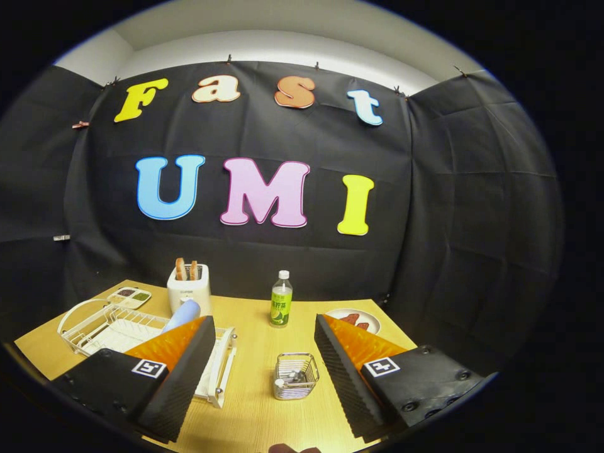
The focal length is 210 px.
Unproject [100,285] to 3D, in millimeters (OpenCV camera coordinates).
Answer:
(-1012, 345, 621)

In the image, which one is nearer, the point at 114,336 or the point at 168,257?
the point at 114,336

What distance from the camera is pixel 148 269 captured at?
0.707 metres

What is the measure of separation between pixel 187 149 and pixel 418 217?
1.113 metres

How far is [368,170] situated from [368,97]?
1.626ft

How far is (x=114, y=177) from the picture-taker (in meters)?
0.619

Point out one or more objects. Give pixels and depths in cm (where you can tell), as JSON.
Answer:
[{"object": "plate", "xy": [180, 314]}, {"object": "basket", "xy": [295, 375], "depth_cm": 32.4}, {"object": "counter", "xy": [251, 402]}, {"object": "dish rack", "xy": [112, 327], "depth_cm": 32.1}]

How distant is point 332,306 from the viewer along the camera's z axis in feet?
2.406

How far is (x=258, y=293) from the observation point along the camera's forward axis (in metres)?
0.828

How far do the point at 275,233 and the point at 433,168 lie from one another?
2.789 ft

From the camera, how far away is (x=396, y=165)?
3.023ft

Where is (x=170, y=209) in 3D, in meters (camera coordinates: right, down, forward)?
(-0.524, -0.087, 0.708)

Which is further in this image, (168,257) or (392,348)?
(168,257)

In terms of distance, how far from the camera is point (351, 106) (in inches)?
33.06

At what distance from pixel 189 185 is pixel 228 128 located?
1.060 feet

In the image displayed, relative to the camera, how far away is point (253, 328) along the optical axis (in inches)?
21.17

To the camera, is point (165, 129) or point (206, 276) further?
point (165, 129)

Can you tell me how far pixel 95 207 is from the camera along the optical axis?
603 mm
